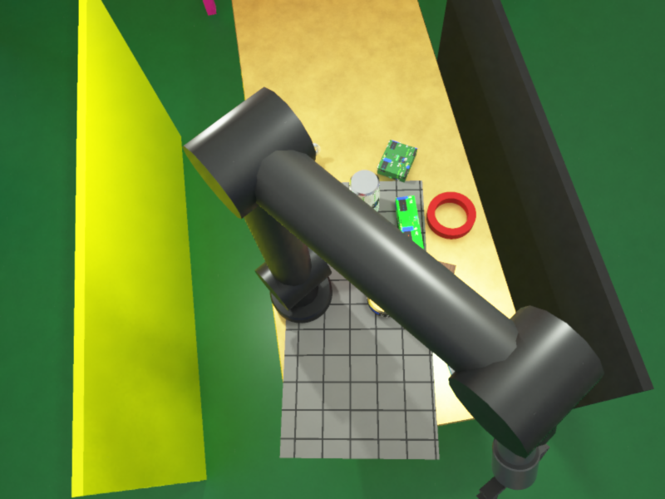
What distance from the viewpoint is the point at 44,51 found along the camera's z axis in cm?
231.5

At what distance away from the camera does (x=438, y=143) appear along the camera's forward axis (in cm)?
130.0

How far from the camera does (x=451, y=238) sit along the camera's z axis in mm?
1198

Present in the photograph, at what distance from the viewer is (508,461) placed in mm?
624

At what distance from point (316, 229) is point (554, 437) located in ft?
4.549

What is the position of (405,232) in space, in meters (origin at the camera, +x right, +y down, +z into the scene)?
(0.163, -0.038, 1.176)

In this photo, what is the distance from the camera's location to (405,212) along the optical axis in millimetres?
1194

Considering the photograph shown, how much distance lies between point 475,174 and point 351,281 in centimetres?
128.5

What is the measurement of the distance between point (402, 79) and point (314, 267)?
64.9 cm

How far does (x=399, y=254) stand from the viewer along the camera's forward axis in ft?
1.768

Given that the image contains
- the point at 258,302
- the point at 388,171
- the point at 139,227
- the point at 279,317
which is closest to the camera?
the point at 279,317

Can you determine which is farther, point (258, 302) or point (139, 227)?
point (258, 302)

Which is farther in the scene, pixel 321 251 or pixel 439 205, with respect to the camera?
pixel 439 205

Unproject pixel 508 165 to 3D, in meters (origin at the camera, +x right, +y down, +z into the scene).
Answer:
(0.476, -0.226, 1.421)

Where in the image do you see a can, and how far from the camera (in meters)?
(366,186), 1.130 meters

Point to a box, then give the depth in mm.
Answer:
(396, 160), 1256 mm

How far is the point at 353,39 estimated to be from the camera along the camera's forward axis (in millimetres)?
1440

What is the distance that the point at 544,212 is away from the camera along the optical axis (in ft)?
4.071

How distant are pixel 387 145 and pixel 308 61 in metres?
0.355
